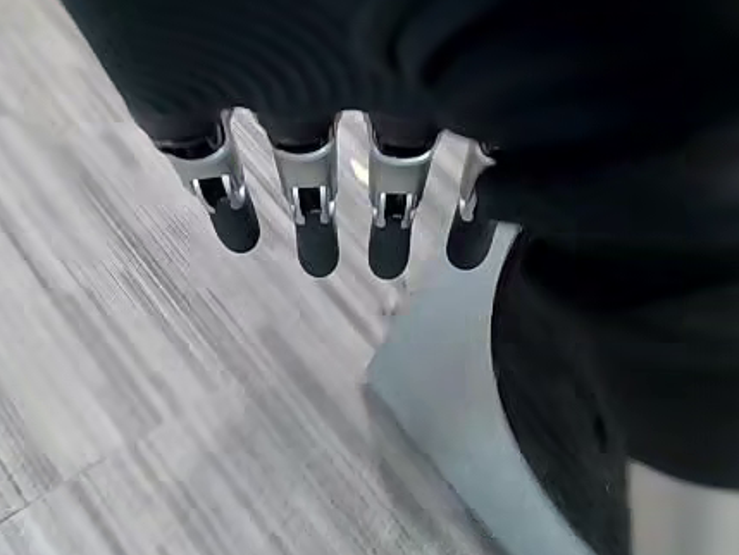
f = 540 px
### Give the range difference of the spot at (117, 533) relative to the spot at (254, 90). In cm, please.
around 43.7 cm

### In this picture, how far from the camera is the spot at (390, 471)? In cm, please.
around 62.6 cm

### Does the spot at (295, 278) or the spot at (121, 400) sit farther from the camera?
the spot at (295, 278)

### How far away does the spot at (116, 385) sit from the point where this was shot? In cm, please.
around 60.5 cm

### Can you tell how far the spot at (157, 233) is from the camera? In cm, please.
around 73.8 cm

